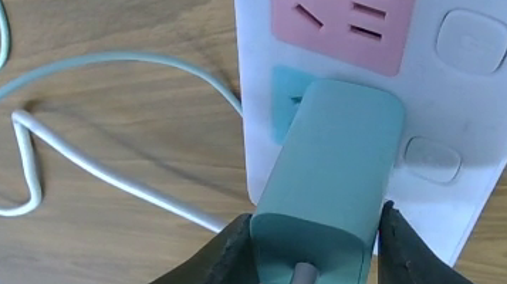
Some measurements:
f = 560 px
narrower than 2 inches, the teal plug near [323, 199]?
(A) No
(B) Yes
B
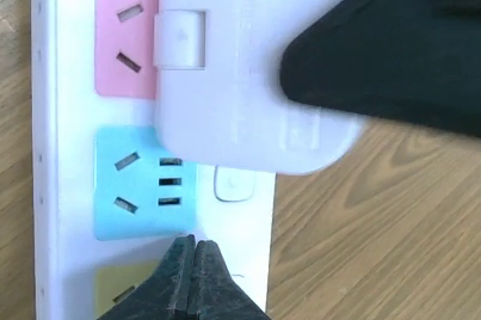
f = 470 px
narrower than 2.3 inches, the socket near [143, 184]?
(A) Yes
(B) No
A
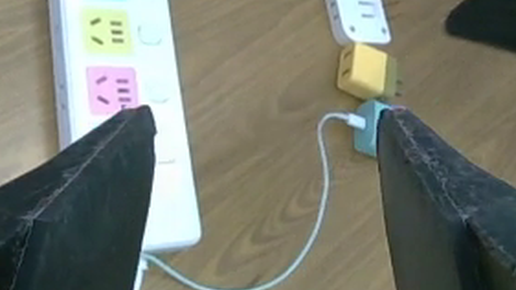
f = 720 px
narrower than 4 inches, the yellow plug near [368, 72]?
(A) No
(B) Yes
B
